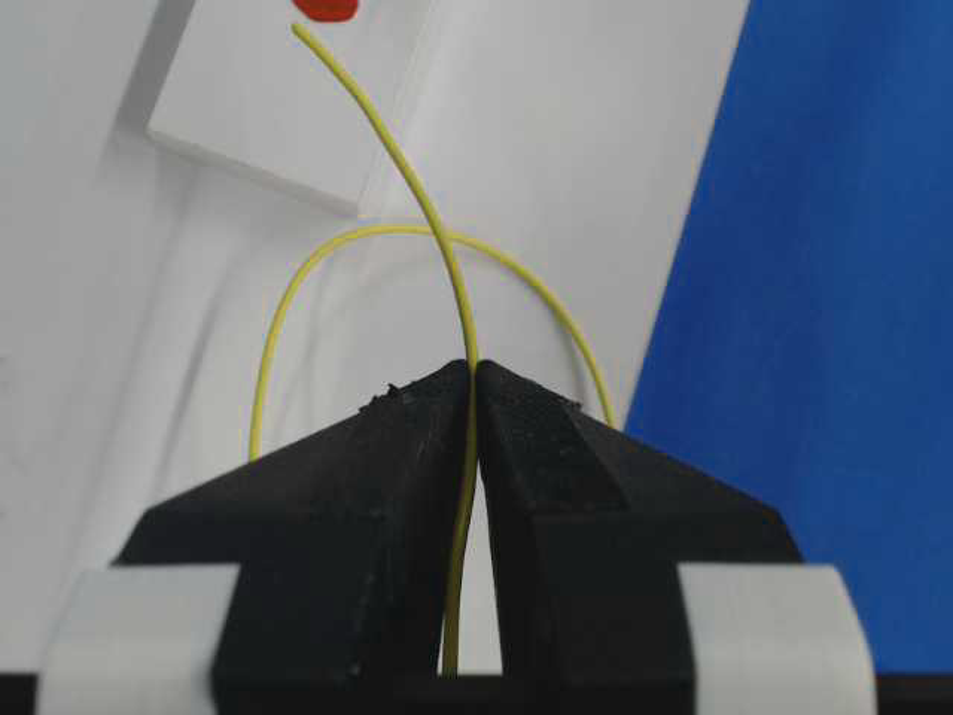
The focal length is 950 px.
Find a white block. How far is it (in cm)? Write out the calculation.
Location: (249, 103)
Opposite edges: (183, 36), (410, 113)
Size in the image = sqrt((410 - 183)^2 + (113 - 36)^2) = 240 px
Real size ≈ 6.1 cm
Depth = focal length * real size / size in the image = 950 * 6.1 / 240 = 24.1 cm
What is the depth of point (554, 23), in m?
0.268
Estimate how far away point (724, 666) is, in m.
0.063
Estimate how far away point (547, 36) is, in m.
0.267
